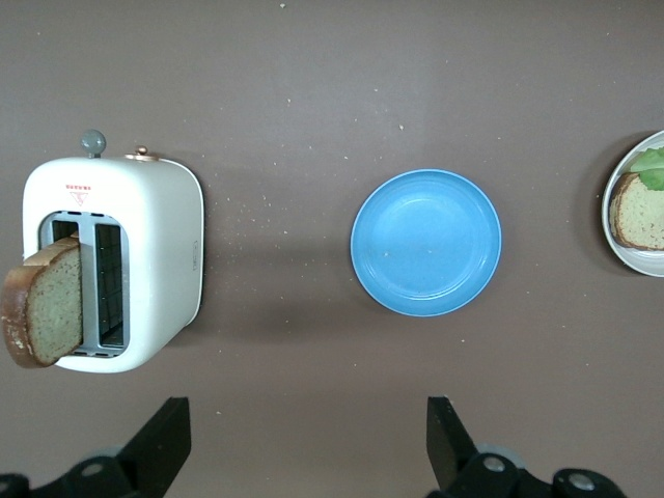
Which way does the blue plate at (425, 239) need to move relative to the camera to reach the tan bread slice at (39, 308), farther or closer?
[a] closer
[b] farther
[a] closer

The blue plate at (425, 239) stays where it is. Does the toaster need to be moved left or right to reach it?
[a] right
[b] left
[a] right

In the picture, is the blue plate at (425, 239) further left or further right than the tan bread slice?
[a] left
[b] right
[b] right

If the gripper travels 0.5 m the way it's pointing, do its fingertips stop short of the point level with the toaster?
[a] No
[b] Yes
[a] No

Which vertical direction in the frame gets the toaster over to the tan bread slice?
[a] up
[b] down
[b] down

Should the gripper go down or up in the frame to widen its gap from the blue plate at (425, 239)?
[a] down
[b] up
[a] down

